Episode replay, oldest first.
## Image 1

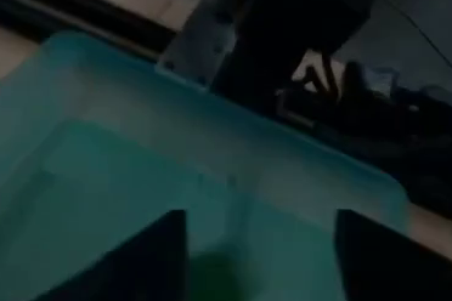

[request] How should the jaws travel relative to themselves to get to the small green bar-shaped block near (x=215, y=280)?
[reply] Go 1.8 centimetres to the left, 10.4 centimetres down and 11.7 centimetres forward.
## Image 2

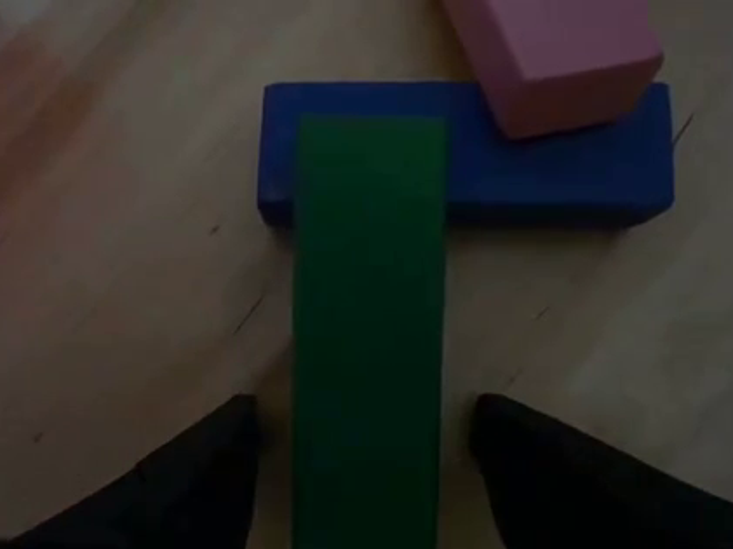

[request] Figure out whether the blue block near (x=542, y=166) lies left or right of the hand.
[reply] Right for the blue block near (x=542, y=166).
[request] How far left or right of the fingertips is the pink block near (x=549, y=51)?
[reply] 2.7 centimetres to the right, roughly.
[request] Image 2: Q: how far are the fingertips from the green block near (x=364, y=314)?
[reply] 2.7 centimetres, roughly.
